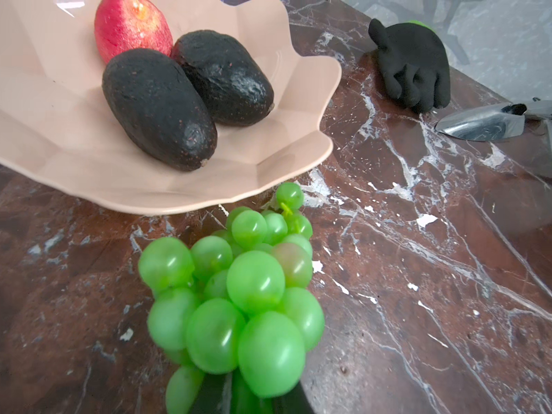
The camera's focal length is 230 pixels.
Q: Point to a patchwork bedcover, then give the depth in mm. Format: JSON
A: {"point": null, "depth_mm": null}
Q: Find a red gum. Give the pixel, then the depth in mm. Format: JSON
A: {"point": null, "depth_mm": null}
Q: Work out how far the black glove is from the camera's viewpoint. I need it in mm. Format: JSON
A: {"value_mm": 357}
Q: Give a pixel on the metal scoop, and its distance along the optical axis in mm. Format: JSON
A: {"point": [482, 121], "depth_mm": 350}
